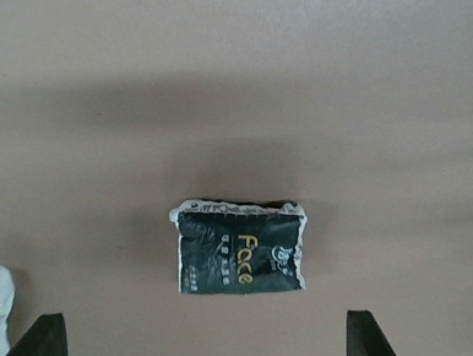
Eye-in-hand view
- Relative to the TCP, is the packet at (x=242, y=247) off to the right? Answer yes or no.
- Yes
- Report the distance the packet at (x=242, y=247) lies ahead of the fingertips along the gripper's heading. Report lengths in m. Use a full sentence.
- Looking down the gripper's axis, the fingertips are behind the packet at (x=242, y=247) by 0.105 m.
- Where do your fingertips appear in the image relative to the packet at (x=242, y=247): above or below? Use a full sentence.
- In the image, the fingertips are below the packet at (x=242, y=247).
